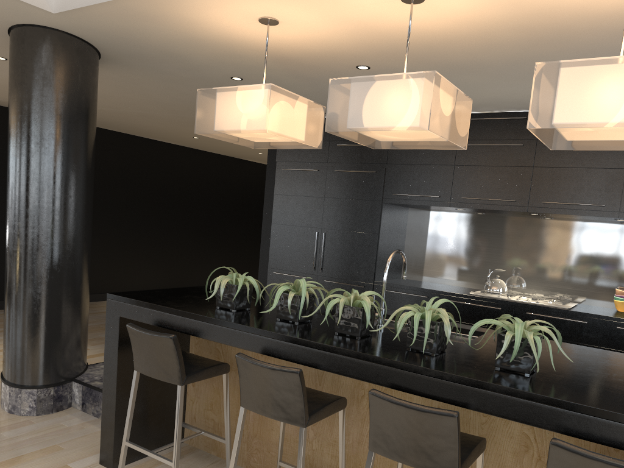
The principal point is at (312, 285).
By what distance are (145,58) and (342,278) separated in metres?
2.90

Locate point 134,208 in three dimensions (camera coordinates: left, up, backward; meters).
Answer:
(2.98, 1.30, -9.07)

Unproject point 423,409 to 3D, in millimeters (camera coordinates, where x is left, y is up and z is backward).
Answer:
(-413, -461, -1996)

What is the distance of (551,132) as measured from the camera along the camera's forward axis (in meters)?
2.54

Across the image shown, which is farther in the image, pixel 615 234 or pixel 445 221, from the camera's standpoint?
pixel 445 221

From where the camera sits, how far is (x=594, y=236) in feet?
16.9

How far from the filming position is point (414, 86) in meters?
2.40

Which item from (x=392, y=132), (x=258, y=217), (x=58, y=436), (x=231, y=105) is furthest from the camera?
(x=258, y=217)

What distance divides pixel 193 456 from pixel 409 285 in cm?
289

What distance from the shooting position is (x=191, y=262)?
10.3 m

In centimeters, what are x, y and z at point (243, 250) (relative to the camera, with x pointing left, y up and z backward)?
(147, 75, -1155)

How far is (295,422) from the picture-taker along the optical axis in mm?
2423

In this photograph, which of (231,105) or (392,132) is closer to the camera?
(392,132)

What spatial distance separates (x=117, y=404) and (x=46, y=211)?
154 centimetres

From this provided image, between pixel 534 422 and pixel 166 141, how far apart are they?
8.62 m

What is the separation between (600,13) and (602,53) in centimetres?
63

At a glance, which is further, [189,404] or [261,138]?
[189,404]

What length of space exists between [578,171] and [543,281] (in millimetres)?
1255

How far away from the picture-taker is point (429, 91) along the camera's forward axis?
2359 mm

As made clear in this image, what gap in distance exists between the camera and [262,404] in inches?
98.3

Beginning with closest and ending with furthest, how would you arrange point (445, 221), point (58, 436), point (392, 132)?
point (392, 132) < point (58, 436) < point (445, 221)

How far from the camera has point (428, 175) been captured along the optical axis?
5290 millimetres

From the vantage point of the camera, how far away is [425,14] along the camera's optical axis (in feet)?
9.37
